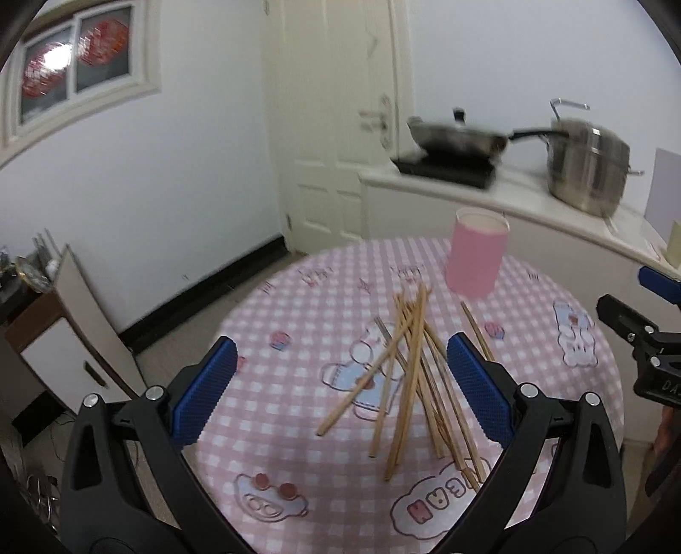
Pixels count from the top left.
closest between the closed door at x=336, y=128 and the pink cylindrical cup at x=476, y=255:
the pink cylindrical cup
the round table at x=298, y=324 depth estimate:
33.9 cm
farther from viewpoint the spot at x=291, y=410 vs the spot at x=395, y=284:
the spot at x=395, y=284
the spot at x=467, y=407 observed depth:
21.6 cm
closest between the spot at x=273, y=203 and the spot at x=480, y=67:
the spot at x=480, y=67
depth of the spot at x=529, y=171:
78.4 cm
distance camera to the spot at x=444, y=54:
73.7 cm
